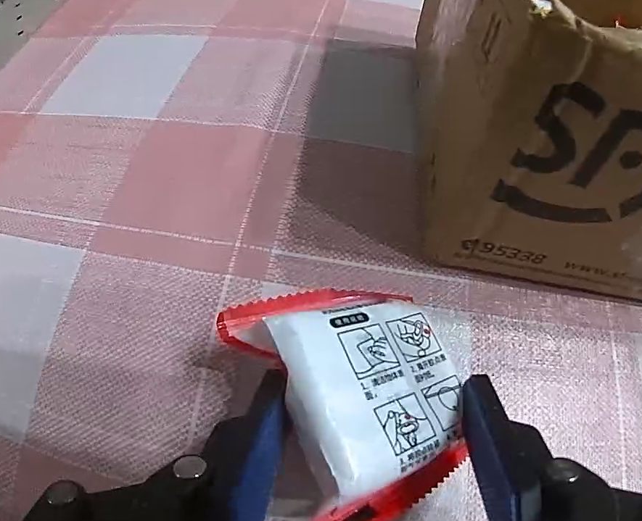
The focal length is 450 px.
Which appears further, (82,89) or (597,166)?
(82,89)

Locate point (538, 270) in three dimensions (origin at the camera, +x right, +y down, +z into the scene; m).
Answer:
(0.092, 0.004, 0.174)

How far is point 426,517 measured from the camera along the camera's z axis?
0.442 feet

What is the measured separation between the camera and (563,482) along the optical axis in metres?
0.06

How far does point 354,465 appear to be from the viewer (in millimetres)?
91

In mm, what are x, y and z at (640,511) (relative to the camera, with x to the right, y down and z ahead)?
(56, 46, 55)

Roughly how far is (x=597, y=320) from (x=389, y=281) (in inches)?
3.99

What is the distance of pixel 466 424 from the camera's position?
103 mm

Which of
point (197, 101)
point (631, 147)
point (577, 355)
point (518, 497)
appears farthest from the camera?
point (197, 101)

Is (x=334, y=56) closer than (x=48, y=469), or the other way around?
(x=48, y=469)

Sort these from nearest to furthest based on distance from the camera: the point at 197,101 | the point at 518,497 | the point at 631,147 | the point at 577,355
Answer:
the point at 518,497, the point at 631,147, the point at 577,355, the point at 197,101

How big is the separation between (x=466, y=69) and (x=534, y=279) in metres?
0.10

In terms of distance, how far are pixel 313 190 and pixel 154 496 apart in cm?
16.2

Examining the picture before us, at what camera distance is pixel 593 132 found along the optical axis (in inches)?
4.26

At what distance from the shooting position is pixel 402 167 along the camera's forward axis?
0.724ft

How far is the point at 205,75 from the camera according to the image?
255 millimetres

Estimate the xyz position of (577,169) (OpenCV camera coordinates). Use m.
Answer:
(0.080, -0.029, 0.122)

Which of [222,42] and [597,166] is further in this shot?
[222,42]

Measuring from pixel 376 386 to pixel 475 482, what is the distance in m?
0.07

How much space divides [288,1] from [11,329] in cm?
29.7

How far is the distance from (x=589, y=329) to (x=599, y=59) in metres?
0.13

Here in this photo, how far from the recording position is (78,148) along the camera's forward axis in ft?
0.72

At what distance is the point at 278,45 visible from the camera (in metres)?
0.28
